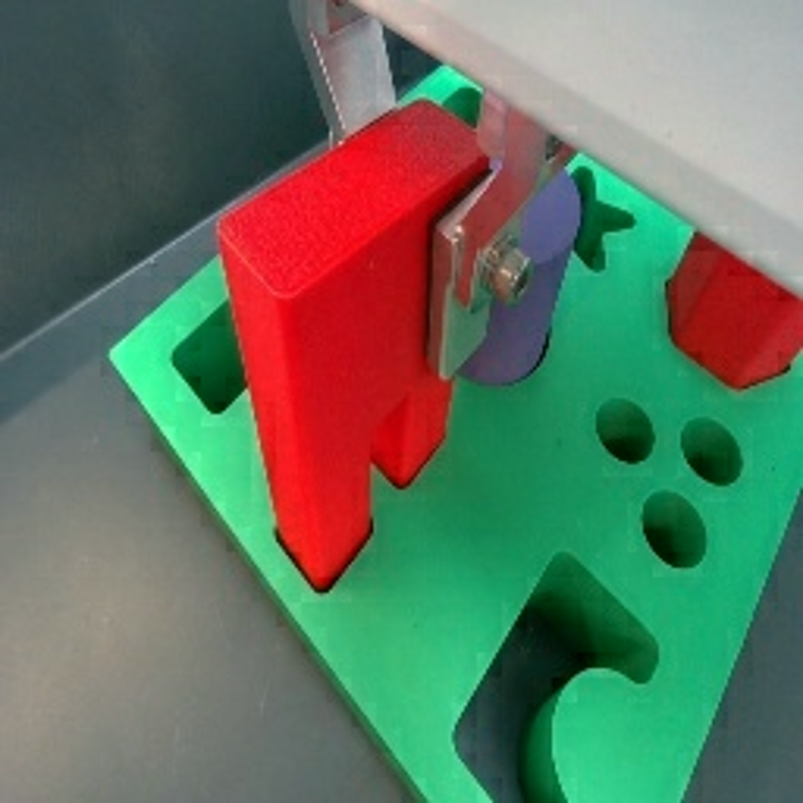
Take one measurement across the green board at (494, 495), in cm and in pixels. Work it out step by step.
Real span ≈ 16.7 cm
Edge pixels: (303, 631), (684, 360)
Span in the image = √((684 - 303)² + (631 - 360)²) = 468 px
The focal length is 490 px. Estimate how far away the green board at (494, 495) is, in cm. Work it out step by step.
Depth = focal length · real span / span in the image = 490 · 16.7 / 468 = 17.5 cm
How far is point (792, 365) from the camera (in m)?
0.197
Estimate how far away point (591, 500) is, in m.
0.172
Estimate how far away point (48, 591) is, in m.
0.209
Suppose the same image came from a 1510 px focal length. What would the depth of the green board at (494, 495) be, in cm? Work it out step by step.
Depth = focal length · real span / span in the image = 1510 · 16.7 / 468 = 53.9 cm
